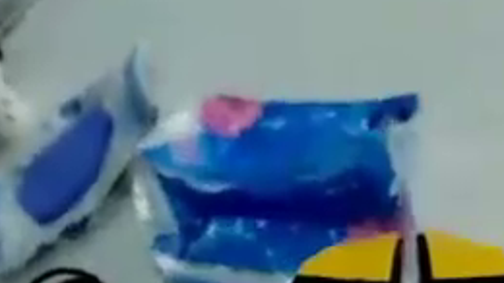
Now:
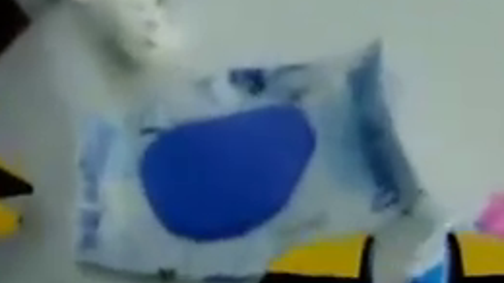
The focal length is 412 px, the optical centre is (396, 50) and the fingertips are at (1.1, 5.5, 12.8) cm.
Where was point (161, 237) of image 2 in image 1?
[37, 230]
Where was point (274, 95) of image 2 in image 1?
[87, 108]
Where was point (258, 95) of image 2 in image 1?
[78, 114]
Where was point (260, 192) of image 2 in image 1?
[84, 168]
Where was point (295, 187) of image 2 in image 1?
[104, 156]
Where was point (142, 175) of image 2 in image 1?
[20, 200]
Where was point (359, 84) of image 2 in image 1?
[128, 73]
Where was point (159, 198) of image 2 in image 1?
[32, 207]
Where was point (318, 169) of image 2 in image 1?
[117, 139]
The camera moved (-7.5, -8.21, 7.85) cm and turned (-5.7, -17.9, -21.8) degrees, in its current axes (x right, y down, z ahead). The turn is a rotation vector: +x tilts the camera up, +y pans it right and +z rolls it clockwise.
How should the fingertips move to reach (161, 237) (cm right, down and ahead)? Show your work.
Match in image 1: (37, 230)
Lens distortion: too large to triangulate
Estimated depth ≈ 17.0 cm
Right of the camera ≈ -12.0 cm
Down from the camera ≈ 9.6 cm
Offset = (right, down, depth) - fingertips = (-12.0, 9.6, 17.0) - (1.1, 5.5, 12.8) = (-13.1, 4.1, 4.2) cm
Would the fingertips close on that exact spot? no
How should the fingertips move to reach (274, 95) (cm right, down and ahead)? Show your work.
Match in image 1: (87, 108)
Lens distortion: too large to triangulate
Estimated depth ≈ 22.5 cm
Right of the camera ≈ -6.9 cm
Down from the camera ≈ 2.6 cm
Offset = (right, down, depth) - fingertips = (-6.9, 2.6, 22.5) - (1.1, 5.5, 12.8) = (-8.0, -2.9, 9.7) cm
Would the fingertips close on that exact spot? no
